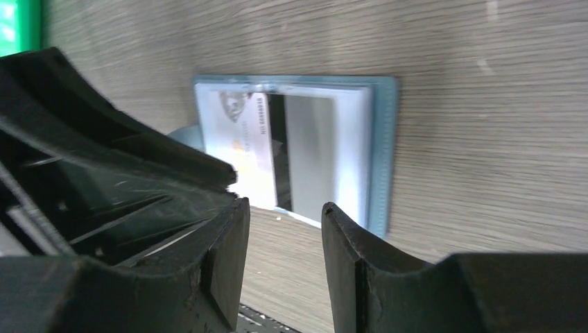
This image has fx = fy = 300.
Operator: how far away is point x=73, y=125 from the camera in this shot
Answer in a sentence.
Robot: The depth of point x=73, y=125 is 155 millimeters.
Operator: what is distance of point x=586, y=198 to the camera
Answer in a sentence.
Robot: The camera is separated from point x=586, y=198 by 131 millimeters.
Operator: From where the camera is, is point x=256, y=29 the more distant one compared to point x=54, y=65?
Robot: yes
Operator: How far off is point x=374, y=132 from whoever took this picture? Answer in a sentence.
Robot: In camera coordinates, point x=374, y=132 has a depth of 167 millimeters.
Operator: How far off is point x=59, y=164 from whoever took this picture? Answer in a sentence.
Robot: The estimated depth of point x=59, y=164 from the camera is 129 millimeters.
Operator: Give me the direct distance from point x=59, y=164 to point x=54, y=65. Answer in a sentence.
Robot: distance from point x=59, y=164 to point x=54, y=65 is roughly 56 millimeters
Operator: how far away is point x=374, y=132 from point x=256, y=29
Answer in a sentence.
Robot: As the crow flies, point x=256, y=29 to point x=374, y=132 is 100 millimeters.
